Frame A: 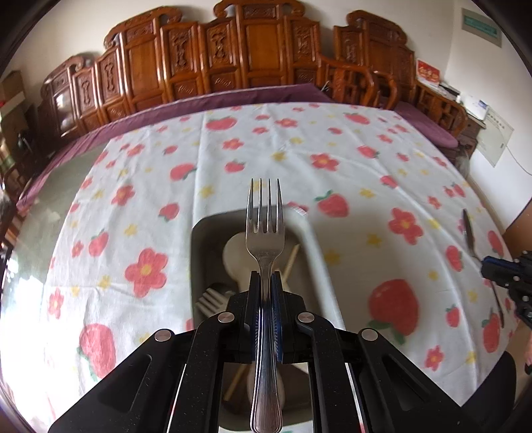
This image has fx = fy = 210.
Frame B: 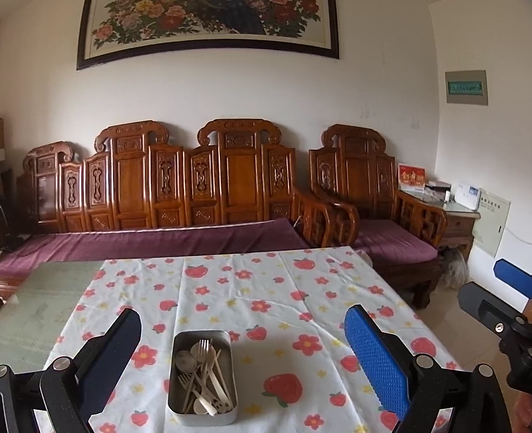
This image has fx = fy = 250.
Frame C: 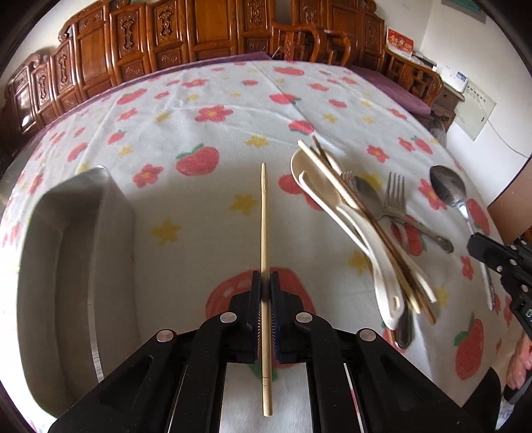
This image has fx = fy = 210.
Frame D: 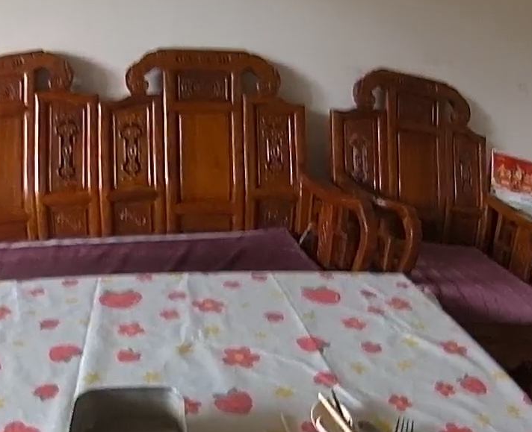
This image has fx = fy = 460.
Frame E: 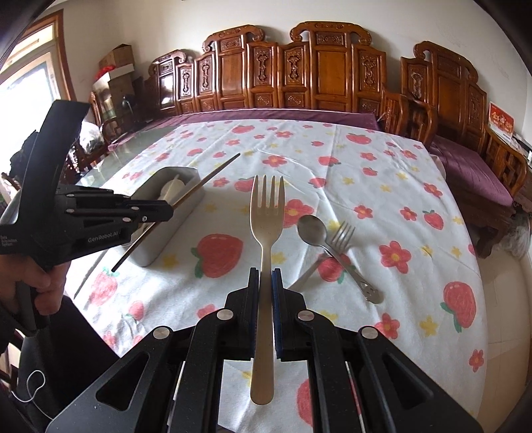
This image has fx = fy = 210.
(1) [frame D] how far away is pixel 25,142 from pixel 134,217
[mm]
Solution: 473
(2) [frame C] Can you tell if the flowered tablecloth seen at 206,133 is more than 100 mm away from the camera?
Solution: yes
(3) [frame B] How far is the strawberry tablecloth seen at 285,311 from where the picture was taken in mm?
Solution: 660
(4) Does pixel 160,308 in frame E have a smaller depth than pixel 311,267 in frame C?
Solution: no
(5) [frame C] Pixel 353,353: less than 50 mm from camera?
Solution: no
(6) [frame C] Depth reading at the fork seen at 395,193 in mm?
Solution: 203
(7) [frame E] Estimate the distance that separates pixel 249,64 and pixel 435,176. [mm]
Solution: 1352
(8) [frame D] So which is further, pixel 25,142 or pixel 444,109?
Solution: pixel 444,109
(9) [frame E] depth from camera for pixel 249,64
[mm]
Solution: 1109
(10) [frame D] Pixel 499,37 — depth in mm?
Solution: 1791
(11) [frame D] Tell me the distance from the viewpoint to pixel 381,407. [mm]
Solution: 565
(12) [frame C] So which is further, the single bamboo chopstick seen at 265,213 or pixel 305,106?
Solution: pixel 305,106
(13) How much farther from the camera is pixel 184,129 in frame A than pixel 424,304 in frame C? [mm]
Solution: 321
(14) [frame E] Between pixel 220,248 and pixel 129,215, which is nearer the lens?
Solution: pixel 129,215
